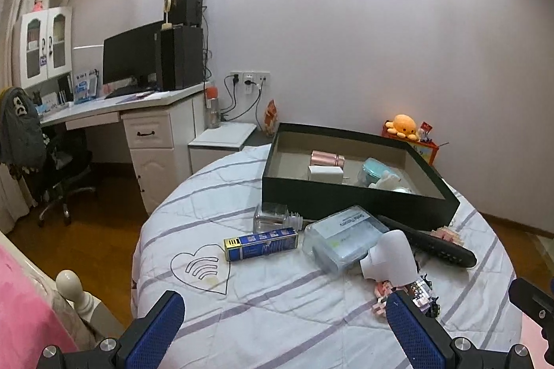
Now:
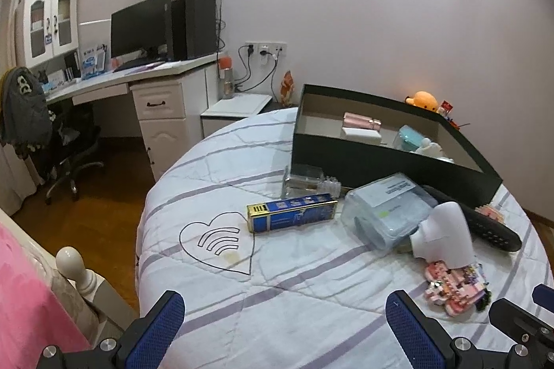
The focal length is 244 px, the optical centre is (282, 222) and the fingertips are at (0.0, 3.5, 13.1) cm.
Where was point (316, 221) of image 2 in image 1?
[281, 251]
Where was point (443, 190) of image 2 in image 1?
[396, 218]
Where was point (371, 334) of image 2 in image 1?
[322, 340]
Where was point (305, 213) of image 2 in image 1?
[271, 244]
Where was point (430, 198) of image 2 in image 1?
[382, 226]
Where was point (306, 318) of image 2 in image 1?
[268, 327]
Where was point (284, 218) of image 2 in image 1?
[253, 249]
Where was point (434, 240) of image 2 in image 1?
[380, 263]
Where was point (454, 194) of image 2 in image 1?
[407, 221]
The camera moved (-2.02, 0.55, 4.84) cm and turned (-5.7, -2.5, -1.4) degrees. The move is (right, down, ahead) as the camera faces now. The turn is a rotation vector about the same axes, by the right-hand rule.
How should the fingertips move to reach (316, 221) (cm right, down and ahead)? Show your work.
Match in image 1: (281, 251)
Lens distortion: small
Without the rotation = (281, 251) rotated by (5.7, 2.5, 1.4) degrees = (291, 227)
Disparity in x = 291 - 316 = -25 px
Pixels from centre = 291 - 282 = 9 px
Depth = (focal length × move right - pixels from centre × move ahead) / disparity = (244 × (-2.02) - 9 × 4.84) / (-25) = (-492.88 - 43.56) / (-25) = -536.44 / (-25) = 21.5 cm
Right of the camera = (x - centre x) × depth / focal length = (316 - 282) × 21.5 / 244 = 3.0 cm
Down from the camera = (y - centre y) × depth / focal length = (221 - 222) × 21.5 / 244 = -0.1 cm
Offset = (right, down, depth) - fingertips = (3.0, -0.1, 21.5) - (0.0, 3.5, 13.1) = (3.0, -3.6, 8.4) cm
Between the fingers? no
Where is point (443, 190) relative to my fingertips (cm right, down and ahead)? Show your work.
Match in image 1: (396, 218)
Lens distortion: too large to triangulate
Depth by eye ≈ 24.3 cm
Right of the camera ≈ 19.1 cm
Down from the camera ≈ -3.8 cm
Offset = (right, down, depth) - fingertips = (19.1, -3.8, 24.3) - (0.0, 3.5, 13.1) = (19.1, -7.3, 11.2) cm
Between the fingers? no
